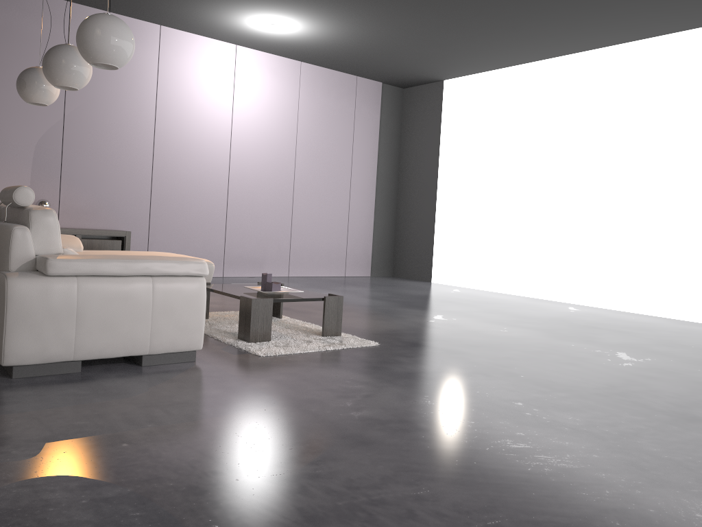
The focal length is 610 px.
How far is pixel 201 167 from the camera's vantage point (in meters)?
7.61

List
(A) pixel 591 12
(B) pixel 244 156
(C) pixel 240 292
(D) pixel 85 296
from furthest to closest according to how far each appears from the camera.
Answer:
(B) pixel 244 156
(A) pixel 591 12
(C) pixel 240 292
(D) pixel 85 296

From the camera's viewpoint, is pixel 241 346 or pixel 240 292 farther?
pixel 240 292

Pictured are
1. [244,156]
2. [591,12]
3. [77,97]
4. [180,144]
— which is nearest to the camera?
[591,12]

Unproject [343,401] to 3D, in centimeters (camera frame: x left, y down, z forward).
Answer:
(3, 72, 261)

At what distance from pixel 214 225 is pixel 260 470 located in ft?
20.2

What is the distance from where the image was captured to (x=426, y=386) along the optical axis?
2.94m

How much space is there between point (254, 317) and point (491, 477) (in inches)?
81.7

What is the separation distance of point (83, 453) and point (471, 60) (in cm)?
710

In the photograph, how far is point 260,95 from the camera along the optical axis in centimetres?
808

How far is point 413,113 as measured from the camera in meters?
9.50

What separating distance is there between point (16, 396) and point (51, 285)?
20.0 inches

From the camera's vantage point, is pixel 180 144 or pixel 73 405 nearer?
pixel 73 405

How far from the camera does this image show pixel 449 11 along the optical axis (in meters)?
6.18

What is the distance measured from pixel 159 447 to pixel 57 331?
1.05 meters

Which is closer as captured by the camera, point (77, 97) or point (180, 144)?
point (77, 97)

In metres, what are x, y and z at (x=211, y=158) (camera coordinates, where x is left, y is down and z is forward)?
(1.76, -0.95, 7.68)

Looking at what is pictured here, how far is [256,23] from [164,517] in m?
6.27

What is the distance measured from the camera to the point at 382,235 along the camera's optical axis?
955 cm

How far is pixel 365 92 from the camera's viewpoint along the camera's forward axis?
9.17 metres

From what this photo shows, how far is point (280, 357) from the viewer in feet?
11.1

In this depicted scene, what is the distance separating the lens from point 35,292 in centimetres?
266

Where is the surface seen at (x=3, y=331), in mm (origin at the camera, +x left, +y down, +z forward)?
(1486, 420, 2599)
